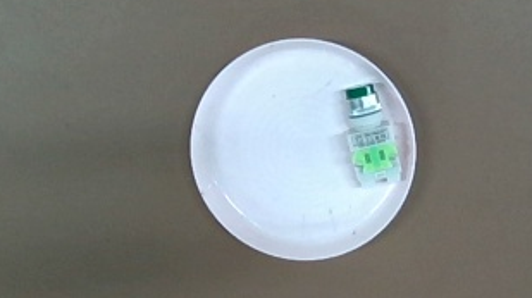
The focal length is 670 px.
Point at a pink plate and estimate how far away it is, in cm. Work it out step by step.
Location: (259, 157)
Edge pixels: (222, 69), (383, 230)
Size in the image = √((383 − 222)² + (230 − 69)²) = 228 px
Physical size ≈ 18.9 cm
Depth = focal length × physical size / size in the image = 670 × 18.9 / 228 = 55.5 cm
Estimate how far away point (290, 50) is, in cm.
54.1
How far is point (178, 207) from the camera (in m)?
0.58
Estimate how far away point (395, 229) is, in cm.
57.7
